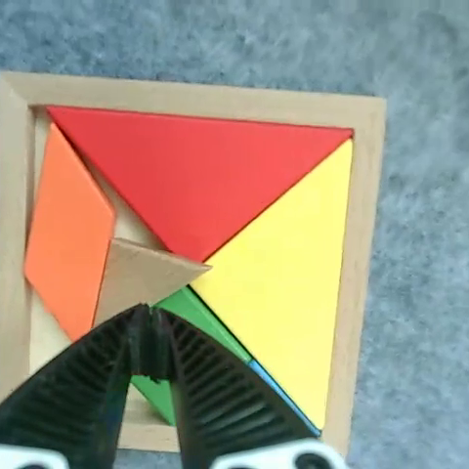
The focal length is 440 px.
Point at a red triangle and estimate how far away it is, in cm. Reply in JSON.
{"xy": [189, 166], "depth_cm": 13.9}
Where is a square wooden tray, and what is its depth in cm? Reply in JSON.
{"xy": [13, 244], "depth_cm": 14.5}
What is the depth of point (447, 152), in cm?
14.7
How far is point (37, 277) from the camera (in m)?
0.144
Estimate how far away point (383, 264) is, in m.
0.151
